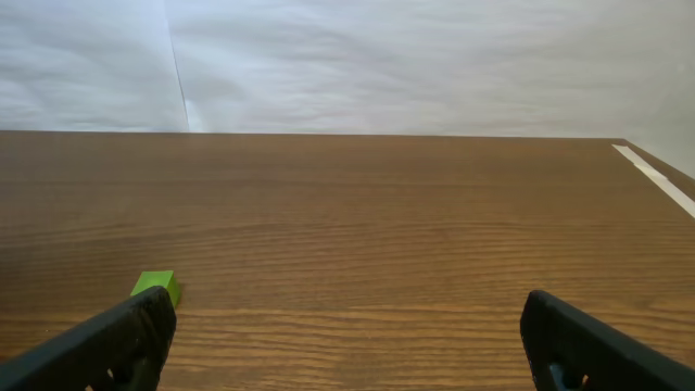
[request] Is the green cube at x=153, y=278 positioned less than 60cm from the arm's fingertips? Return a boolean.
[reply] true
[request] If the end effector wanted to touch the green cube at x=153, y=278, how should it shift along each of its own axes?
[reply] left by 16.8cm; down by 13.0cm; forward by 15.9cm
